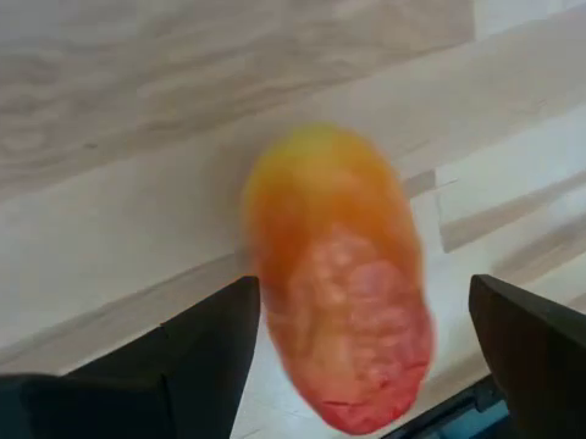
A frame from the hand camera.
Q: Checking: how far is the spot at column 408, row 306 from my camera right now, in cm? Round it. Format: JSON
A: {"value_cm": 11}
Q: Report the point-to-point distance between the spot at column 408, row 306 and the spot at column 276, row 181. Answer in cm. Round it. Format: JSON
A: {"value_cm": 5}
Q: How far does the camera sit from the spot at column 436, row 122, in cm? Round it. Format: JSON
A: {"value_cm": 15}
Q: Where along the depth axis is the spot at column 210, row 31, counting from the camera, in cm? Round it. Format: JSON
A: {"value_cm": 12}
